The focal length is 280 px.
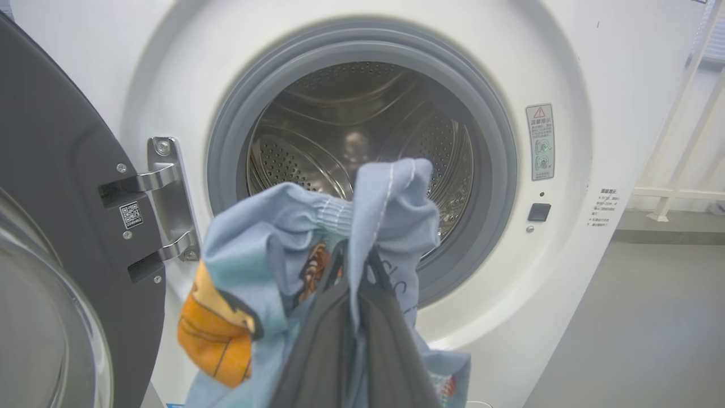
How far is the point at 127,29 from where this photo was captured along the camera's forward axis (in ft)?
0.700

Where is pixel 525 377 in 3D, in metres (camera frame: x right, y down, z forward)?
(0.249, 0.273, 0.408)

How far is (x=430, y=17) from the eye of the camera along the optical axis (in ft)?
0.771

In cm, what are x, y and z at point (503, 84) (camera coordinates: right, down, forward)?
(13.7, -10.7, 26.2)

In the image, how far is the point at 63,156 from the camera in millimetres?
182

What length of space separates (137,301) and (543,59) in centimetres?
42.7

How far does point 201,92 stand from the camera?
0.246 m

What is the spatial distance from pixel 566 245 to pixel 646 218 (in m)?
1.426

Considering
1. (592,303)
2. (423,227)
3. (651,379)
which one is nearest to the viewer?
(423,227)

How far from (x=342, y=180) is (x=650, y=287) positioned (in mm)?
1091

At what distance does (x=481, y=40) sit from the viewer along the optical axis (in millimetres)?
245

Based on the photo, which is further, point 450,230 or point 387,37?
point 450,230

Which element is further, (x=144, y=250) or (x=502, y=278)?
(x=502, y=278)

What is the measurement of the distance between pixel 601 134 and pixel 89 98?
476 mm

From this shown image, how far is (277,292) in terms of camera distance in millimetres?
87

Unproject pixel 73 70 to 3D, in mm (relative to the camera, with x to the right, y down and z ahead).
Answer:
(-241, -106, 221)

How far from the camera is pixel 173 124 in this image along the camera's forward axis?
25.7cm

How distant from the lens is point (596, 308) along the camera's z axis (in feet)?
2.568

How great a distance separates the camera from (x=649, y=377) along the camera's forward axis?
23.18 inches

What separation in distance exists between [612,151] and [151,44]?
1.446 feet

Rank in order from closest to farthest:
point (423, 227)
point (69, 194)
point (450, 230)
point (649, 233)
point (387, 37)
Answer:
point (423, 227)
point (69, 194)
point (387, 37)
point (450, 230)
point (649, 233)

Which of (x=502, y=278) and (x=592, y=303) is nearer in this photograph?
(x=502, y=278)

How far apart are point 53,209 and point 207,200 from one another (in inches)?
4.89
